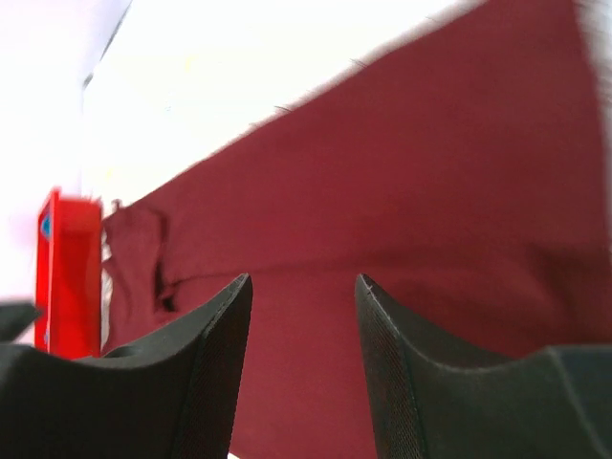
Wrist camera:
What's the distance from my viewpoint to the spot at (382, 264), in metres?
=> 0.180 metres or so.
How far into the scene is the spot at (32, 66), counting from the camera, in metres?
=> The depth is 0.783 metres.
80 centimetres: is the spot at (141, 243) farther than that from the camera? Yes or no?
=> no
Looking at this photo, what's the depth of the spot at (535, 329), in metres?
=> I'd estimate 0.126 metres.
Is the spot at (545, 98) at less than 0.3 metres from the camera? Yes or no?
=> yes
